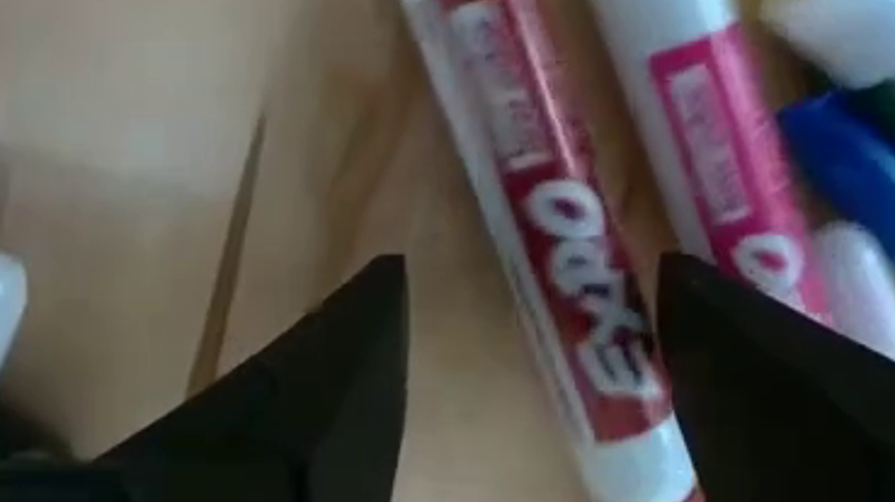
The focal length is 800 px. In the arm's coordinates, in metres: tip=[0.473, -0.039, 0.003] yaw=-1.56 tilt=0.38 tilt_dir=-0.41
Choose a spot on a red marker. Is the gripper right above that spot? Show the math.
Red marker: at (527, 180)
Where the gripper would land: (548, 301)
Error right in the image ≈ -0.005 m
Error up in the image ≈ 0.017 m
Image right, in the arm's axes = (cos(yaw), sin(yaw)) = (cos(-1.56), sin(-1.56)) = (0.011, -1.000)
Image up, in the arm's axes = (-sin(yaw), cos(yaw)) = (1.000, 0.011)
Move = error right × image right + error up × image up = -0.005 × (0.011, -1.000) + 0.017 × (1.000, 0.011) = (0.017, 0.005) m
New position = tip + move = (0.473, -0.039) + (0.017, 0.005) = (0.490, -0.034) m
Length of the move = √(0.017² + 0.005²) = 0.018 m
Lined up (within 0.02 m)? 0.018 < 0.02, so yes
